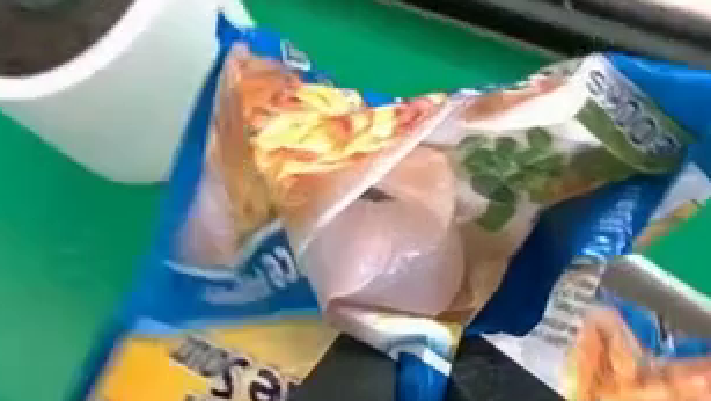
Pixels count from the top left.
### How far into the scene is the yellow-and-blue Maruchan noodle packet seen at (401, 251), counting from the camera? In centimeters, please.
Seen from the camera, the yellow-and-blue Maruchan noodle packet seen at (401, 251) lies at a depth of 9.5 centimeters.

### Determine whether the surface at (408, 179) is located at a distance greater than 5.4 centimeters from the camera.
Yes.

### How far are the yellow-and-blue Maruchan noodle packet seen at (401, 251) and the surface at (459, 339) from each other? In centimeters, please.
The actual distance between the yellow-and-blue Maruchan noodle packet seen at (401, 251) and the surface at (459, 339) is close to 1.3 centimeters.

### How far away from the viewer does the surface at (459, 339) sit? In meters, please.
The surface at (459, 339) has a depth from the camera of 0.091 meters.

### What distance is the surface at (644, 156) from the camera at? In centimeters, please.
The surface at (644, 156) appears at a camera distance of 9.7 centimeters.

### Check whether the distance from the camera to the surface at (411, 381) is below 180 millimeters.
Yes.

